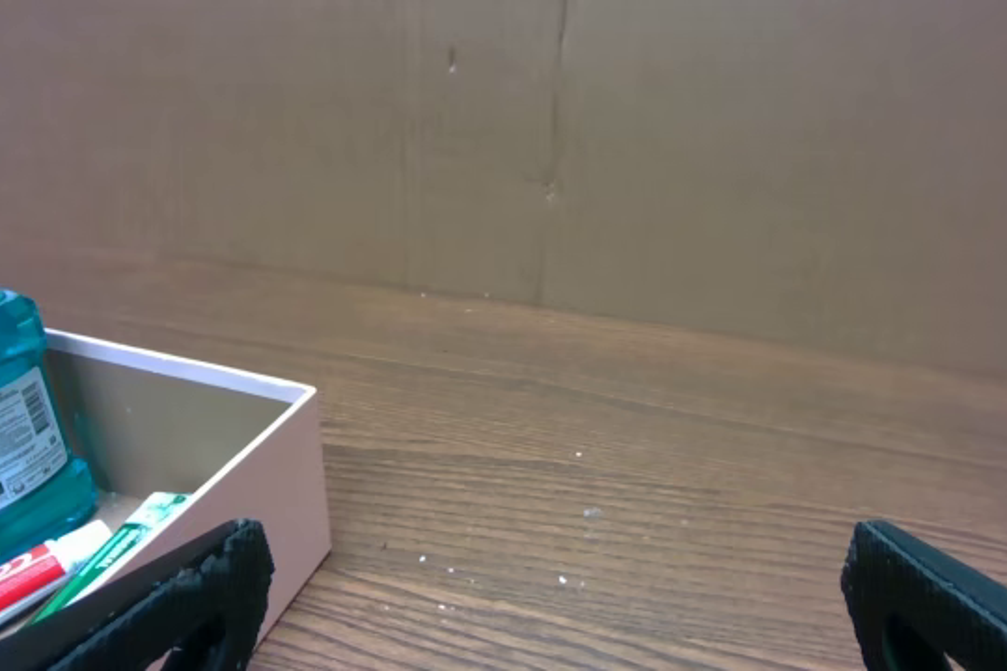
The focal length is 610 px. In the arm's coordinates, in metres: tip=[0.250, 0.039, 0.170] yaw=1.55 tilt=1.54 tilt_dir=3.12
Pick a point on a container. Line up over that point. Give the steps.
Container: at (297, 492)
Where the gripper would land: below the image
Gap right in the image ≈ -0.107 m
Gap up in the image ≈ 0.147 m
Image right, in the arm's axes = (cos(yaw), sin(yaw)) = (cos(1.55), sin(1.55)) = (0.021, 1.000)
Image up, in the arm's axes = (-sin(yaw), cos(yaw)) = (-1.000, 0.021)
Move = gap right × image right + gap up × image up = -0.107 × (0.021, 1.000) + 0.147 × (-1.000, 0.021) = (-0.149, -0.104) m
Target = tip + move = (0.250, 0.039) + (-0.149, -0.104) = (0.101, -0.065) m
Distance to move = √((-0.149)² + (-0.104)²) = 0.182 m
Lined up before the move (within 0.02 m)? 0.182 ≥ 0.02, so no
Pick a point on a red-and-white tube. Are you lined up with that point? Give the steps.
Red-and-white tube: at (23, 573)
Where the gripper would land: below the image
Gap right in the image ≈ -0.224 m
Gap up in the image ≈ 0.122 m
Image right, in the arm's axes = (cos(yaw), sin(yaw)) = (cos(1.55), sin(1.55)) = (0.021, 1.000)
Image up, in the arm's axes = (-sin(yaw), cos(yaw)) = (-1.000, 0.021)
Move = gap right × image right + gap up × image up = -0.224 × (0.021, 1.000) + 0.122 × (-1.000, 0.021) = (-0.127, -0.221) m
Target = tip + move = (0.250, 0.039) + (-0.127, -0.221) = (0.123, -0.182) m
Distance to move = √((-0.127)² + (-0.221)²) = 0.255 m
Lined up (within 0.02 m)? 0.255 ≥ 0.02, so no
